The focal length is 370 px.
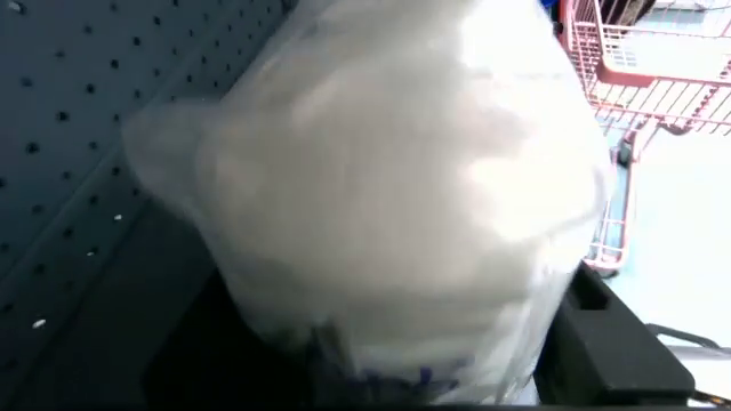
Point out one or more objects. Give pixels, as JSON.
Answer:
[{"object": "pink cart", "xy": [651, 57]}]

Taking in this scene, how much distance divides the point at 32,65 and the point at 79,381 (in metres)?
0.193

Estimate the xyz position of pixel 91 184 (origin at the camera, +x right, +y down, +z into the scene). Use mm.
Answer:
(-184, -18, 251)

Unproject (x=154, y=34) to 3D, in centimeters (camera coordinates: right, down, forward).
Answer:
(-15.8, -13.2, 28.0)

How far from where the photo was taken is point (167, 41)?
11.46 inches

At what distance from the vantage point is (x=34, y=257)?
225 mm

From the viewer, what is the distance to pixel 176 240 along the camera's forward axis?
0.935ft

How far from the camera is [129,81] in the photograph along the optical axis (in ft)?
0.873

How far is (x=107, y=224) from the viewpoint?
0.264 m

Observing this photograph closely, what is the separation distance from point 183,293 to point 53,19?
0.608 feet

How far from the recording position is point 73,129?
0.236 meters

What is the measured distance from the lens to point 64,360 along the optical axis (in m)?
0.239

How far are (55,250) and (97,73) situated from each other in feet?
0.386

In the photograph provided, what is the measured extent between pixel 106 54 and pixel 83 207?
0.103 metres

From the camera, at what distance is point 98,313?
0.254 meters
